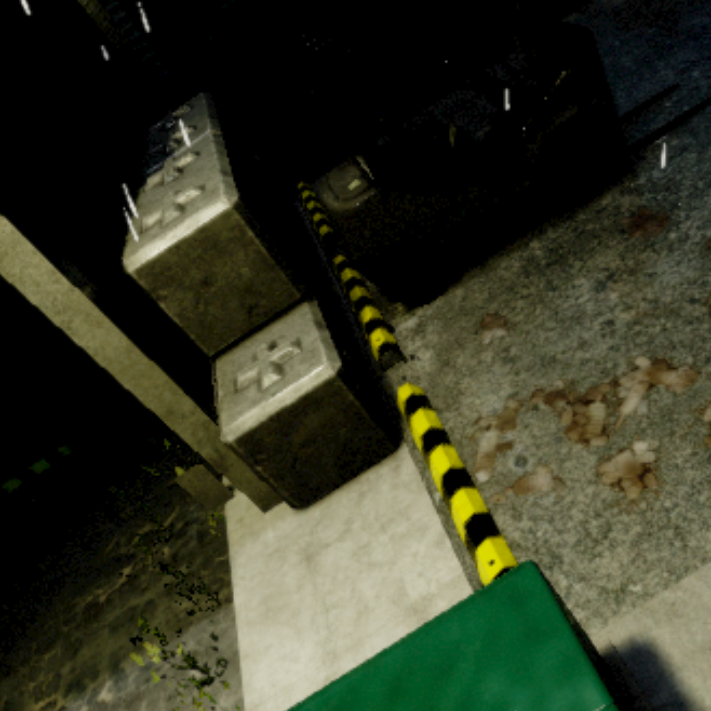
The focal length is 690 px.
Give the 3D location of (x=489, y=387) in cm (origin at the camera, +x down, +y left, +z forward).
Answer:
(26, -102, 510)

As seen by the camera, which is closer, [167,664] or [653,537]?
[653,537]

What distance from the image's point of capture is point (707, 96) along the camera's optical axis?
6.41 meters

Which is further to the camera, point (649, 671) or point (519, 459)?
point (519, 459)

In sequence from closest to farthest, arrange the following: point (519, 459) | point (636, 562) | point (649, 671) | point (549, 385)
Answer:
point (649, 671) → point (636, 562) → point (519, 459) → point (549, 385)

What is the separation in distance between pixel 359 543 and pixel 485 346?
1850 mm

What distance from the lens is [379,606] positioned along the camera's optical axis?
4.31 metres

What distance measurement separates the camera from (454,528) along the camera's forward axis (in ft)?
14.1

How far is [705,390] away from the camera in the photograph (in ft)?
13.1

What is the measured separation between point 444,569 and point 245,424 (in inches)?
66.7

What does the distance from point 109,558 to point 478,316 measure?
4.57 m

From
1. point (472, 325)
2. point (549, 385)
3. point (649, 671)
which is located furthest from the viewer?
point (472, 325)

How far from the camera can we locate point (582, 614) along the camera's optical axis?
11.1 feet

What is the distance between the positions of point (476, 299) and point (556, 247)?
830mm

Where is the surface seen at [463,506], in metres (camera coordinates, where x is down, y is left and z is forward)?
(0.95, -0.69, 4.19)

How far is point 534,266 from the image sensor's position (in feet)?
19.4

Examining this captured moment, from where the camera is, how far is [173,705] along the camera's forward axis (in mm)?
5189

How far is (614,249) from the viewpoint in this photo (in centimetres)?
549

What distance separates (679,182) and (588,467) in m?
2.99

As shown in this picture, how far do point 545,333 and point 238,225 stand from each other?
239 centimetres

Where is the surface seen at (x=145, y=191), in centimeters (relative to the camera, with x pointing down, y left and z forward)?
(-137, 173, 641)

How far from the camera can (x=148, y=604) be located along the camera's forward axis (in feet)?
20.9

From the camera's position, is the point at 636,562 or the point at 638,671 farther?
the point at 636,562
